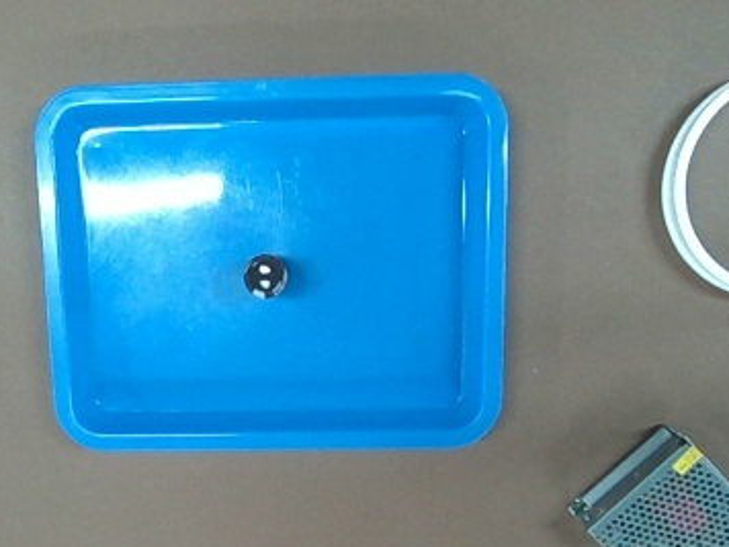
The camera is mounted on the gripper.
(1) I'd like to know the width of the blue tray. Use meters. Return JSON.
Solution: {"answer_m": 0.33}
